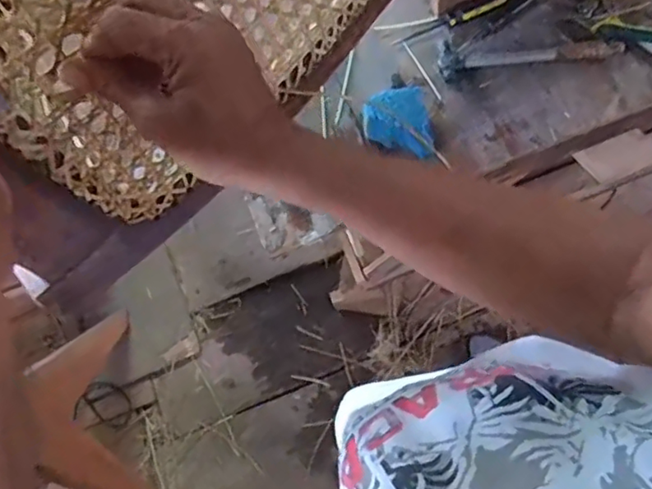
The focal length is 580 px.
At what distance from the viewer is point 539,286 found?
13.45 inches

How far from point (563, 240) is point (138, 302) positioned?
123.1cm

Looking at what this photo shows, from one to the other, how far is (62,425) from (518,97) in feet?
3.02

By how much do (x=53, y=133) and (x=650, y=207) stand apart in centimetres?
172.8

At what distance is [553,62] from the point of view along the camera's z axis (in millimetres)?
707

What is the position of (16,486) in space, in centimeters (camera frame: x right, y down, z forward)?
(-46.8, 36.6, 93.5)

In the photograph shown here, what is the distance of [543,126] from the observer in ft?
2.31

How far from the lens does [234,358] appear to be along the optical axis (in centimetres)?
138.1

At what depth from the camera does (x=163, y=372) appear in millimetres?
1384

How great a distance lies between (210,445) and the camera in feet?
4.38

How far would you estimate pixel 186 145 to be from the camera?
32.6 centimetres

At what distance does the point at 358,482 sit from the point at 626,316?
199 mm

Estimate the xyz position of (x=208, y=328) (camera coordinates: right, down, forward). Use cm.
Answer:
(-27.5, 19.6, 139.9)

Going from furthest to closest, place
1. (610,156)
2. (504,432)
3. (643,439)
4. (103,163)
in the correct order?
(610,156) → (103,163) → (504,432) → (643,439)

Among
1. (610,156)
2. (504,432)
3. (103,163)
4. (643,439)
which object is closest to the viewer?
(643,439)

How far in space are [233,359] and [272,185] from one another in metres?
1.10

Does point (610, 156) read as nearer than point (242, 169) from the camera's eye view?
No

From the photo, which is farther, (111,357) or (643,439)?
(111,357)

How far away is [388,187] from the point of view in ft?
1.08

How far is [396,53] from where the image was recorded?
748 mm

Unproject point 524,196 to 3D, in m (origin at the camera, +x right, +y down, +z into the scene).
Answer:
(0.116, -0.029, 0.329)

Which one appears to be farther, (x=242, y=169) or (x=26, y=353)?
(x=26, y=353)

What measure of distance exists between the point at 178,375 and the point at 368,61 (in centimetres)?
91.7
